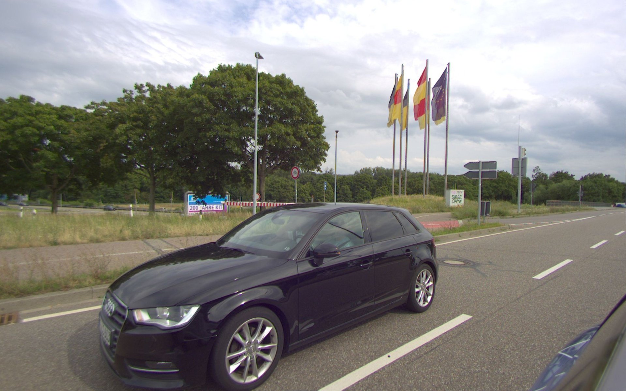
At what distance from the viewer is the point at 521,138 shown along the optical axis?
1194 inches

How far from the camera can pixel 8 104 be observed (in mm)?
30581

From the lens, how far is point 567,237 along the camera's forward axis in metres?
12.0

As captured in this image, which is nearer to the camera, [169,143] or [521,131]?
[169,143]

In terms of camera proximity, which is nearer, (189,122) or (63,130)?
(189,122)

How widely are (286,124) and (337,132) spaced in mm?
4389

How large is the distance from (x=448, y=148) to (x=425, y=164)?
4248mm

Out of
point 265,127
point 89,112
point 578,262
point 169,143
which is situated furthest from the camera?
point 89,112

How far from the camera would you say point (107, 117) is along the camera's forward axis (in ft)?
94.7

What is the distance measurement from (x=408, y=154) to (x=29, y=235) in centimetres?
5080

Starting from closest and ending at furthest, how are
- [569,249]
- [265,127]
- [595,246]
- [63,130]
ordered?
[569,249] < [595,246] < [265,127] < [63,130]

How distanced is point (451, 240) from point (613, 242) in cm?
541

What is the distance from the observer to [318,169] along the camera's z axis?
29003 mm

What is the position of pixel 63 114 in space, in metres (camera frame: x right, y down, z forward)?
(-25.26, -7.69, 33.30)

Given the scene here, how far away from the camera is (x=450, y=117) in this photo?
4886 cm

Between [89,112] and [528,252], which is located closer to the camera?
[528,252]

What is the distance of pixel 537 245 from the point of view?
999cm

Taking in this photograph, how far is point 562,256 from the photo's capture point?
319 inches

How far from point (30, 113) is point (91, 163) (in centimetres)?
723

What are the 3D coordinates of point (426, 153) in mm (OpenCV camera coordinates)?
(16306, -5106, 44921)

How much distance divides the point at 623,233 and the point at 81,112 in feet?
142

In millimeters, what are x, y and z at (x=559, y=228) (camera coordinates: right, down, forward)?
(11955, 1697, 15434)

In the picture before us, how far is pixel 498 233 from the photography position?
13006 millimetres
